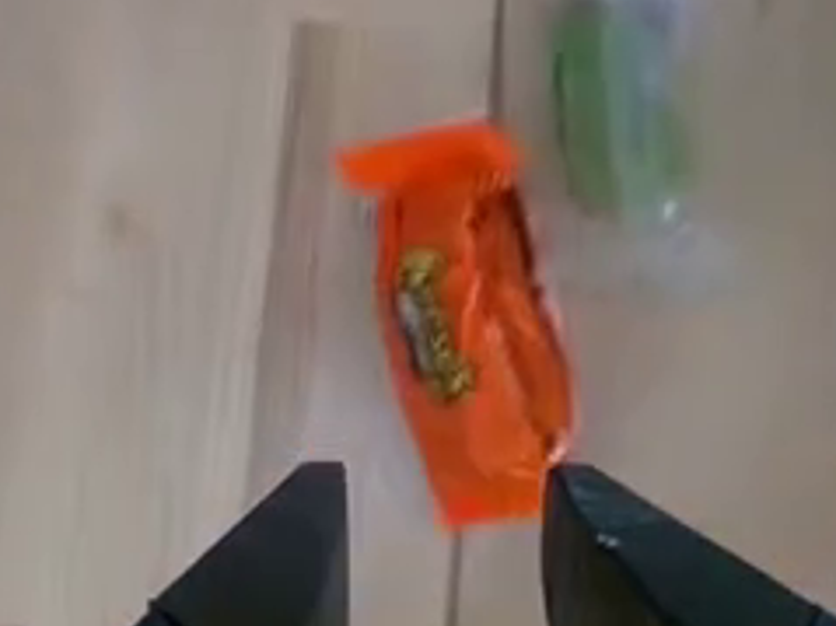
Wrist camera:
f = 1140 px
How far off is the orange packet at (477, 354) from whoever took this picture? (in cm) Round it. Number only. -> 22
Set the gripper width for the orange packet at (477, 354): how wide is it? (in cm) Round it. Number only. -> 3
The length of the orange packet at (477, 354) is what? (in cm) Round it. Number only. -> 8
